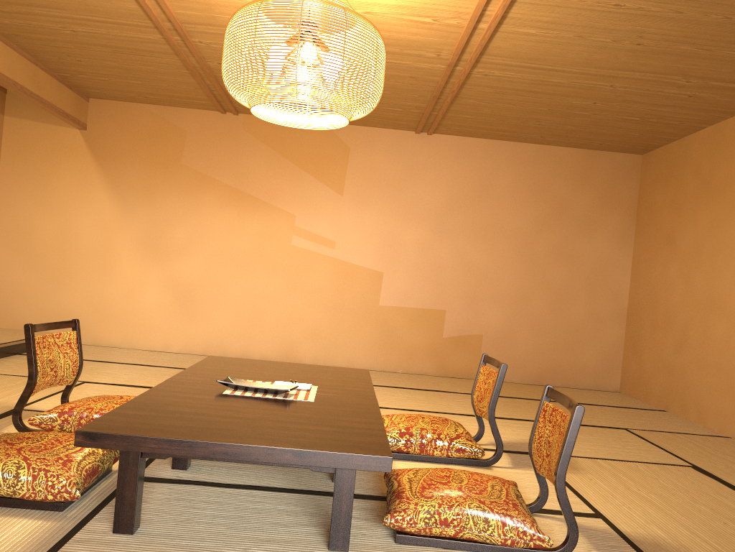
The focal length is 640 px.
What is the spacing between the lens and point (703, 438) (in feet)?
15.2

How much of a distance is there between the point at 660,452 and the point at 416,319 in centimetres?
299

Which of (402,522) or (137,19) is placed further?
(137,19)

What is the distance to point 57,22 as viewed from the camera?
444 centimetres

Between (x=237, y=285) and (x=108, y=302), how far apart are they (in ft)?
4.36

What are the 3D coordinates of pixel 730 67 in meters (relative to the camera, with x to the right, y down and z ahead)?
(2.35, -1.43, 4.12)

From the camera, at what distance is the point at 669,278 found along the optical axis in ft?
19.3

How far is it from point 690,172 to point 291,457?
507cm

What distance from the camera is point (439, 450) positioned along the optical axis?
3.28 meters

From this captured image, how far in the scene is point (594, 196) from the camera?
21.9 ft

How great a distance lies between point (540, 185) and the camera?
21.8ft

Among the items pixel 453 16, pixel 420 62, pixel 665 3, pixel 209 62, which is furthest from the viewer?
pixel 209 62

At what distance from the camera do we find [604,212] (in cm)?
667

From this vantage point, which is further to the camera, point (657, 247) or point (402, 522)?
point (657, 247)

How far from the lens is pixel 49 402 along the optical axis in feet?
12.6

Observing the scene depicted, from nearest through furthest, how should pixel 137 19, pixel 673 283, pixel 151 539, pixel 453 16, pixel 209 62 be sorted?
pixel 151 539 < pixel 453 16 < pixel 137 19 < pixel 209 62 < pixel 673 283

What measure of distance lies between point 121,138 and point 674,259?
5.50m

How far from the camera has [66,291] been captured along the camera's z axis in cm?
648

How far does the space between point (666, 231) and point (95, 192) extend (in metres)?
5.63

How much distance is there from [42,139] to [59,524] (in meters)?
5.40

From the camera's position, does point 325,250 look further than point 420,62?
Yes

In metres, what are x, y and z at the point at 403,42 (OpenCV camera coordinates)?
(0.23, -1.63, 4.20)

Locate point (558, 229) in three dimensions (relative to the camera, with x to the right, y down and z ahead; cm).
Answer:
(200, -62, 666)
